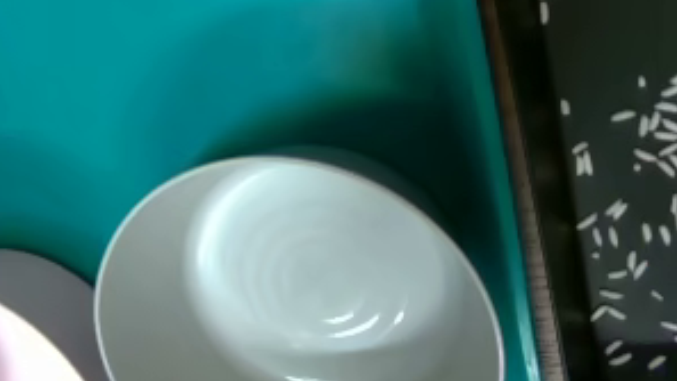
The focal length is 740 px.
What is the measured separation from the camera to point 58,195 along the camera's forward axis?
26.4 centimetres

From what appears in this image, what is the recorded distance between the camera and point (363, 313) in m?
0.252

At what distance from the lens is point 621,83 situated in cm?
20.9

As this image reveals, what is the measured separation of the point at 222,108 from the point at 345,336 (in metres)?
0.089

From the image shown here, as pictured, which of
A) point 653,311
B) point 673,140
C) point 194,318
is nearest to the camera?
point 673,140

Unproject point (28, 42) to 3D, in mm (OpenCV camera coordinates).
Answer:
(-104, -50, 244)

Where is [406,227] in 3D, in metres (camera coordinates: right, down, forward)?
(0.021, 0.011, 0.235)

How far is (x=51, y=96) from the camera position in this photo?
9.84 inches

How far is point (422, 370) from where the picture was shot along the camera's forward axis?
0.250 metres

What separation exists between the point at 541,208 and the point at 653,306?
0.047 metres

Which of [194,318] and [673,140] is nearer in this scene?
[673,140]

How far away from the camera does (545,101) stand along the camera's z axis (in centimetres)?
21.6

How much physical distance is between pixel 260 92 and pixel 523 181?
8.6cm

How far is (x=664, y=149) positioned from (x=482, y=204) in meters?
0.054

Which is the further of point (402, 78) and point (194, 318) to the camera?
point (194, 318)

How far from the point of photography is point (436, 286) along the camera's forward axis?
24.0 cm

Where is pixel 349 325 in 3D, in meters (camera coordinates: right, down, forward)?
(0.004, 0.046, 0.256)

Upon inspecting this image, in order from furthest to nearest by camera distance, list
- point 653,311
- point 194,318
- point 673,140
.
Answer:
1. point 194,318
2. point 653,311
3. point 673,140

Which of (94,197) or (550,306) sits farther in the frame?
(94,197)

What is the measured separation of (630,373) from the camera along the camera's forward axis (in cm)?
24.2

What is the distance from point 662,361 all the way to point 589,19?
11.2 cm

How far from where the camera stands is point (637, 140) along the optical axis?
0.703 feet

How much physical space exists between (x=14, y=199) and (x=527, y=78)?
0.610 ft
